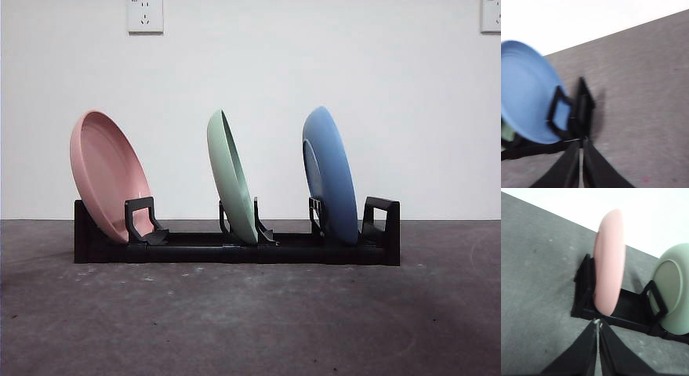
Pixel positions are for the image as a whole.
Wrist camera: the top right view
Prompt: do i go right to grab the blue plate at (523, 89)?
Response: no

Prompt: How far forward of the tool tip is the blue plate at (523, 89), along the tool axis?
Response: 28 cm

